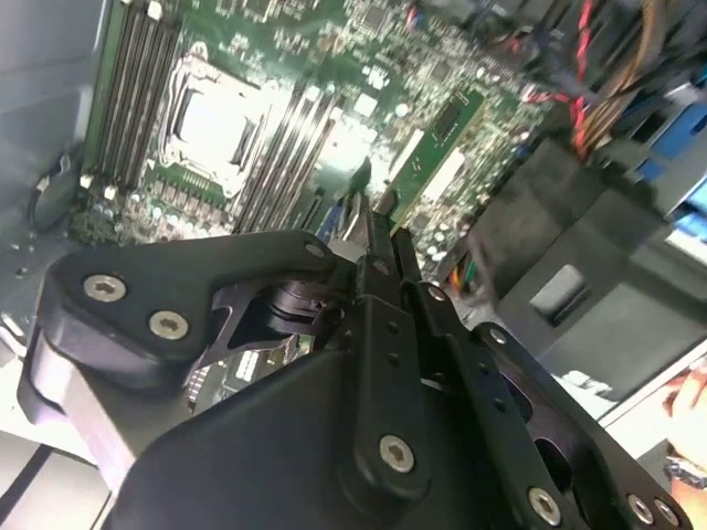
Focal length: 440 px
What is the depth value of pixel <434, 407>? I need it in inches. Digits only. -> 3.5
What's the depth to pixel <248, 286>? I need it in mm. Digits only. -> 99
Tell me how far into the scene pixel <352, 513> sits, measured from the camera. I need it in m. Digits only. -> 0.061
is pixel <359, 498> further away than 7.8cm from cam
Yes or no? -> no
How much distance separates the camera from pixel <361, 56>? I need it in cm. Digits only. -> 30.7
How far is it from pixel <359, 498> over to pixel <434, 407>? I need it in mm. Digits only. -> 32
